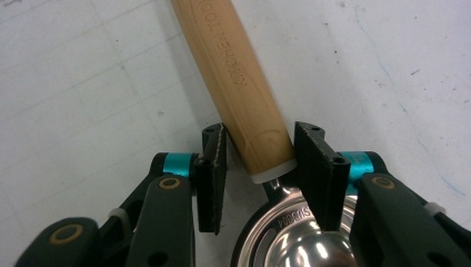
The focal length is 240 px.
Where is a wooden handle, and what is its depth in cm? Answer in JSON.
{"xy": [227, 61], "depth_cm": 9.6}
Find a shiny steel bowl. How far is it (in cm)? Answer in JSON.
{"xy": [300, 238], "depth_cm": 10.0}
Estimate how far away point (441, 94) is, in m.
0.116
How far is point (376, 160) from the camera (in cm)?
7.6
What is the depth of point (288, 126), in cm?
11.2
